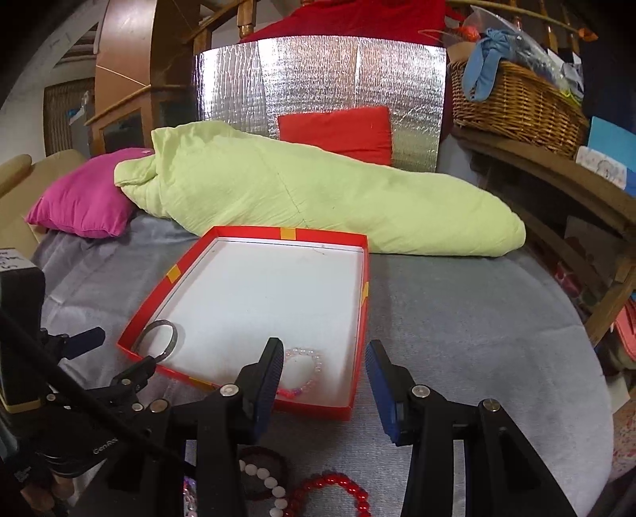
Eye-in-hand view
Question: Which has the larger distance to the camera, the point at [368, 217] or the point at [233, 354]?
Answer: point at [368, 217]

Question: Less than 70cm between the lens and the point at [264, 250]? Write 1 for yes and 0 for no.
Answer: 1

Question: What's the distance to the point at [460, 162] from the camera position? (in cm)
Answer: 83.4

Question: How much further from the lens than the point at [334, 391] is the point at [216, 302]? (in cm)
Answer: 9.0

Question: Camera distance of the point at [216, 182]? (in cm)
Answer: 36.6

